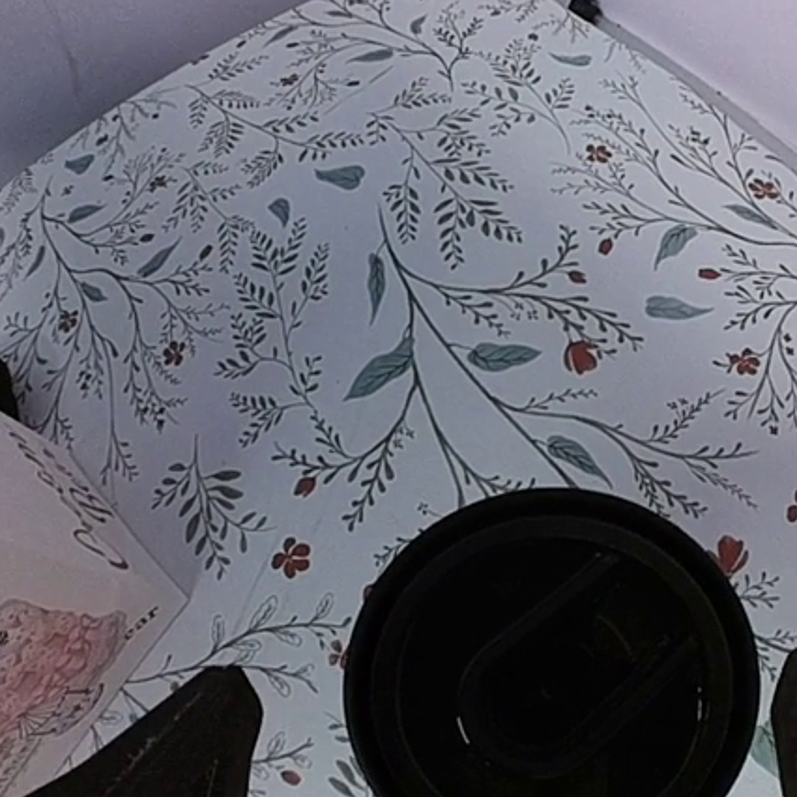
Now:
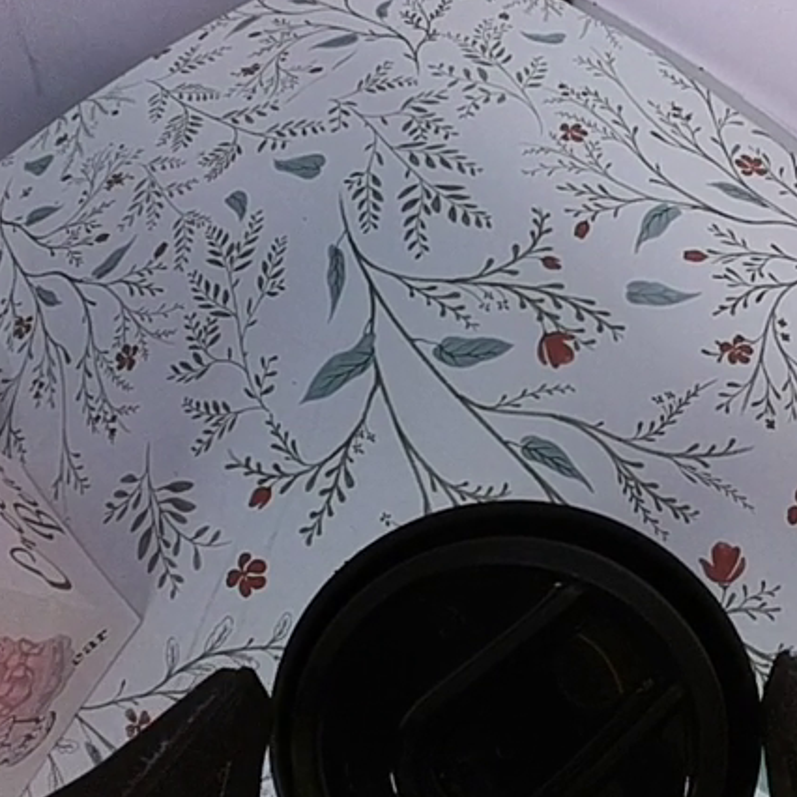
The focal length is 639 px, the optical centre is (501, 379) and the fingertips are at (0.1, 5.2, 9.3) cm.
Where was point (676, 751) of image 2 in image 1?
[688, 693]
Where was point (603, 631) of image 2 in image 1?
[631, 593]
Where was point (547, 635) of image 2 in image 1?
[586, 595]
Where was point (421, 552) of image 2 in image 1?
[486, 527]
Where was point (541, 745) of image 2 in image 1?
[579, 687]
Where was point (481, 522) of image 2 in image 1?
[532, 504]
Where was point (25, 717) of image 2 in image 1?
[77, 688]
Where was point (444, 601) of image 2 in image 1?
[499, 567]
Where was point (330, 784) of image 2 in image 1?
[399, 721]
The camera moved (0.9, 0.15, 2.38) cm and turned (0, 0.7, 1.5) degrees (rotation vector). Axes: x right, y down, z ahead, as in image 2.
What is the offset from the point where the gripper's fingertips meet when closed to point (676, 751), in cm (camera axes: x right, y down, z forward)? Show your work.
Match in image 1: (688, 693)
Lens distortion: too large to triangulate
Depth by eye: about 8.5 cm
Right of the camera: about 2.7 cm
Down from the camera: about 5.8 cm
From the fingertips = (right, down, depth) - fingertips = (2.7, 5.8, 8.5) - (0.1, 5.2, 9.3) = (2.6, 0.6, -0.8) cm
Between the fingers? maybe
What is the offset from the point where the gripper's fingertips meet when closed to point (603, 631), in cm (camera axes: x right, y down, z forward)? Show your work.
Match in image 1: (631, 593)
Lens distortion: large, but it mostly cancels out here
With the camera's turn undone = (631, 593) rotated by (0, -0.7, -1.5) degrees = (628, 589)
Parallax in y = 589 - 631 = -42 px
Pixels from centre = 589 - 379 = 210 px
Depth = (focal length * move down - pixels from centre * move ahead) / parallax = (639 * 0.15 - 210 * 2.38) / (-42) = (95.85 - 499.8) / (-42) = -403.95 / (-42) = 9.6 cm
Right of the camera: about 1.6 cm
Down from the camera: about 4.0 cm
From the fingertips = (right, down, depth) - fingertips = (1.6, 4.0, 9.6) - (0.1, 5.2, 9.3) = (1.5, -1.2, 0.3) cm
Between the fingers? maybe
